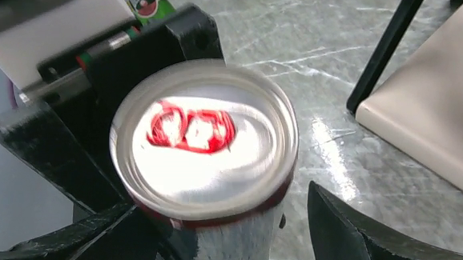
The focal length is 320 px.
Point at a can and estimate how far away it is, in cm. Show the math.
Position in the image: (205, 134)
Edge pixels: (153, 218), (290, 103)
Span in pixels = √((290 − 153)² + (218 − 103)²) = 179 px
True span ≈ 5.0 cm
Depth = focal length × true span / span in pixels = 320 × 5.0 / 179 = 8.9 cm
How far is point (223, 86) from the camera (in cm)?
9.7
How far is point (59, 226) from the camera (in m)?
0.448
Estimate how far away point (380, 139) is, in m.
0.365
